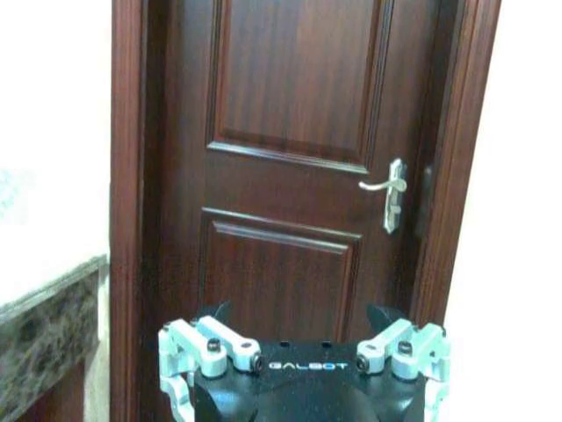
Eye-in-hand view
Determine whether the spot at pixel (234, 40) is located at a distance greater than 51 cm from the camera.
Yes.
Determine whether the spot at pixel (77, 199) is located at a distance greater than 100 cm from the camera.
No.
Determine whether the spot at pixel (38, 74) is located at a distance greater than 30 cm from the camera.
Yes.
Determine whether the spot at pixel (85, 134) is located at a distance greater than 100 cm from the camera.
No.
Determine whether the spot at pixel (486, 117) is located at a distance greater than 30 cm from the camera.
Yes.
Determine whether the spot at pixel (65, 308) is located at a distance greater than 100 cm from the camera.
No.
